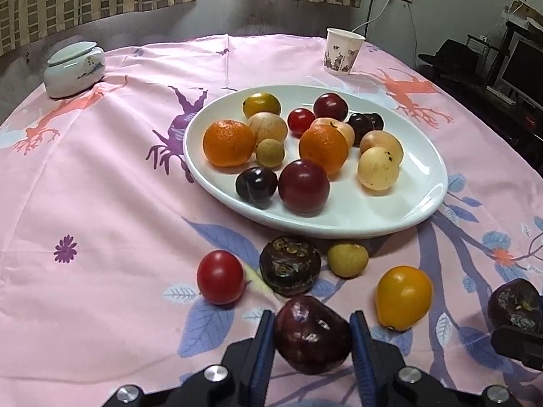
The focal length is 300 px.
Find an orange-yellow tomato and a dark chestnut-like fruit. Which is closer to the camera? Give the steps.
Orange-yellow tomato: pixel (404, 290), depth ~ 17.3 cm
Dark chestnut-like fruit: pixel (312, 338), depth ~ 10.5 cm
Depths: 10.5 < 17.3
Closer to the camera: dark chestnut-like fruit
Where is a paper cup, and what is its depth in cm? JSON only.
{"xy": [342, 47], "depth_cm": 44.6}
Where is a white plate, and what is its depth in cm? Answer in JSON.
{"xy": [353, 213], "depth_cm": 24.4}
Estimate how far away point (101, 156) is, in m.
0.255
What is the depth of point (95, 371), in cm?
13.2
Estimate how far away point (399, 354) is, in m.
0.094
